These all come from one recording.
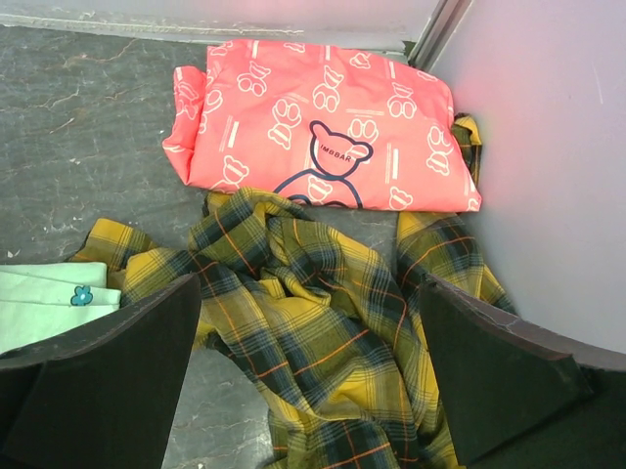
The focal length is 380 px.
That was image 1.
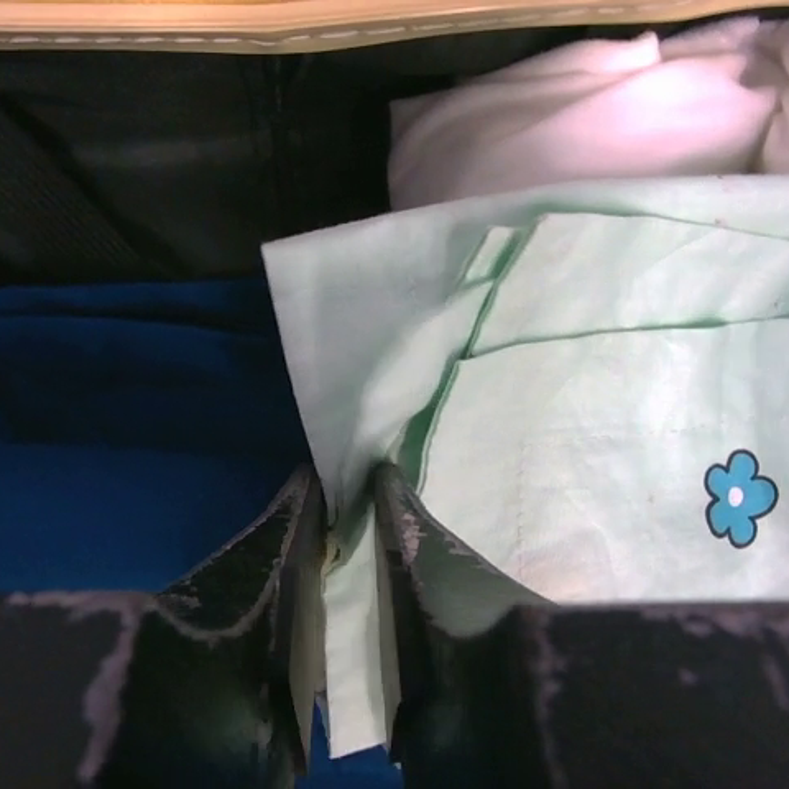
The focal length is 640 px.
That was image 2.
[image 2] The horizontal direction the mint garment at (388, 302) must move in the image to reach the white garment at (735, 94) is right.
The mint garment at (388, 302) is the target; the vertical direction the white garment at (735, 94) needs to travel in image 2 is down.
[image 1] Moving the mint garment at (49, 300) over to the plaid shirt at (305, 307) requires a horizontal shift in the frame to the right.
